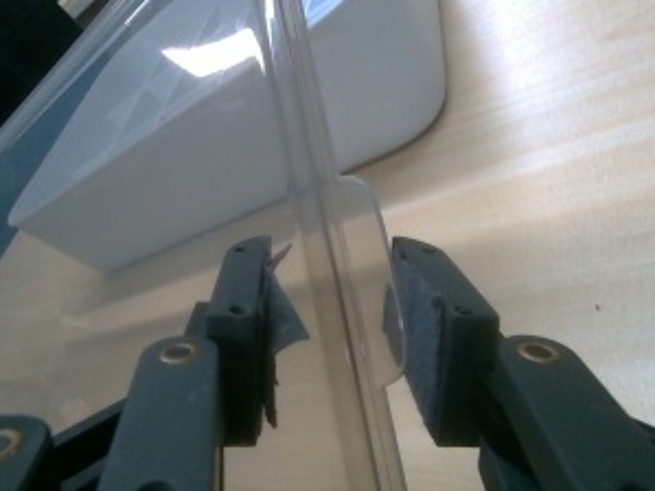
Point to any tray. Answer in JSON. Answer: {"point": [371, 80]}
